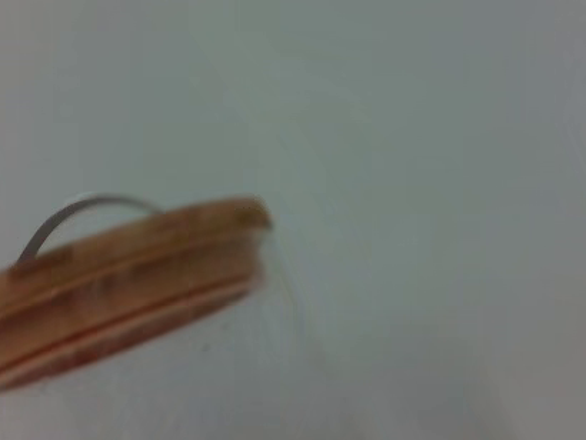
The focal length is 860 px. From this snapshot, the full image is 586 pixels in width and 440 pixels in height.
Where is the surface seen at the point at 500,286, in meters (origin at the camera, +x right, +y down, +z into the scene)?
(0.103, 0.033, 0.430)

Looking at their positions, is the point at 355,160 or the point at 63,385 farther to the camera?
the point at 355,160

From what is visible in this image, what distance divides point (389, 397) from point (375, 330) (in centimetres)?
3.3

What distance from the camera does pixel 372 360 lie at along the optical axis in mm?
420

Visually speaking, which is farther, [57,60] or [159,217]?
[57,60]

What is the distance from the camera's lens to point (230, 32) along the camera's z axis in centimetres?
41.7

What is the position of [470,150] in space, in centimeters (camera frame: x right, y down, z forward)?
(8.9, -3.5, 43.1)

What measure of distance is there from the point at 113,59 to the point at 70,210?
0.248 feet

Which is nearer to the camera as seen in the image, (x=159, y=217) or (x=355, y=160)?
(x=159, y=217)

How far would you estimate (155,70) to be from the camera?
16.13 inches

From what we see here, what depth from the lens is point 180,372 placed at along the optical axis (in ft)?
1.058

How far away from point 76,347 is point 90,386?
17 millimetres

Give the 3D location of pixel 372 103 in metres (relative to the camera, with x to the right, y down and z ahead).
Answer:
(0.039, -0.058, 0.425)

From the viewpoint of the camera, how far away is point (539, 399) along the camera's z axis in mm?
430

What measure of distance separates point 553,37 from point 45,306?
0.941ft

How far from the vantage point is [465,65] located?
1.421 feet

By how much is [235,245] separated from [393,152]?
12.7 cm

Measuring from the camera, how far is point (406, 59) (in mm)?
429

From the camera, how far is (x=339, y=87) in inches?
16.66

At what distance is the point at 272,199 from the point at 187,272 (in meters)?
0.114

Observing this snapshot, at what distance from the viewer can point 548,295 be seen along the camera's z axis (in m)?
0.432
